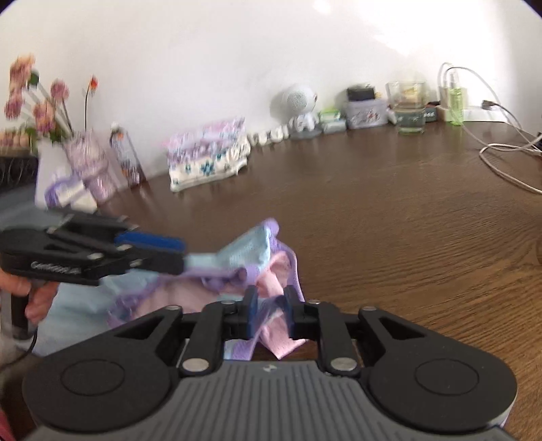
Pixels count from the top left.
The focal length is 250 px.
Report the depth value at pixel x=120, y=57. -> 52.8 centimetres
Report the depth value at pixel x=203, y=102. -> 61.9 centimetres
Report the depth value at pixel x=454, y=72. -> 39.2 centimetres
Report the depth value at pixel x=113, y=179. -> 73.7 centimetres
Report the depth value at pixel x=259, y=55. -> 53.9 centimetres
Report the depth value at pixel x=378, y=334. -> 6.7 centimetres
